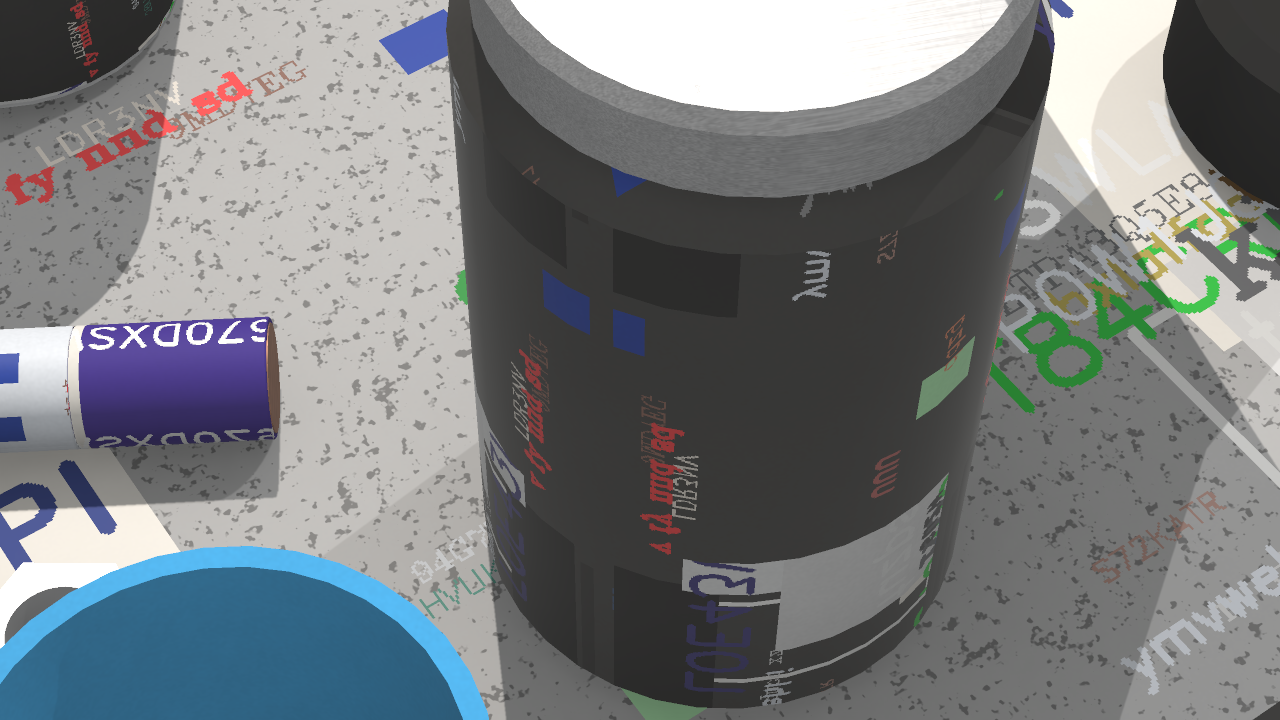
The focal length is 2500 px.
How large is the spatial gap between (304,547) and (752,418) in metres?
0.116

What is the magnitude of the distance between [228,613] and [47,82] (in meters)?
0.186

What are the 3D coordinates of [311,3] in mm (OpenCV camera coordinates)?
(-65, -70, 492)

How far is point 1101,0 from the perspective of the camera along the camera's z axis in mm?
494

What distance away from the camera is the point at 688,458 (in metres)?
0.338

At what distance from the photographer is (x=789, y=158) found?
0.957 ft

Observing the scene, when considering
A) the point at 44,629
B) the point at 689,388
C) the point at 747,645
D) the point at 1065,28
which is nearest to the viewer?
the point at 44,629

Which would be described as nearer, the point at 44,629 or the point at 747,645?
the point at 44,629

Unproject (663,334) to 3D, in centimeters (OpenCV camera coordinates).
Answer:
(0.3, -0.3, 31.7)

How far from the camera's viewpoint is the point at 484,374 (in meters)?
0.363

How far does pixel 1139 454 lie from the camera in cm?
43.0

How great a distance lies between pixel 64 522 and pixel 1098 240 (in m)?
0.191

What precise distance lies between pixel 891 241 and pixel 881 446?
0.047m

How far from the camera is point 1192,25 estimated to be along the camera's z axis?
454mm

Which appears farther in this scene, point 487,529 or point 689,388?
point 487,529

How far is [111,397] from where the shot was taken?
414mm

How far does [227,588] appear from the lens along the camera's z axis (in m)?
0.308

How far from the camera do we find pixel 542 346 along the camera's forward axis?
0.334 m

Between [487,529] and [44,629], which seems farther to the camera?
[487,529]

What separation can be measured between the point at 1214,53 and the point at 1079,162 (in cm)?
3.4

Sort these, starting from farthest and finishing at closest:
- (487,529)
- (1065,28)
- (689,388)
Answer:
(1065,28) → (487,529) → (689,388)

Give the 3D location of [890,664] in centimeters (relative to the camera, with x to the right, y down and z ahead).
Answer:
(4.1, 4.9, 40.5)

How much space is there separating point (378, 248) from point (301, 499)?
5.5 centimetres
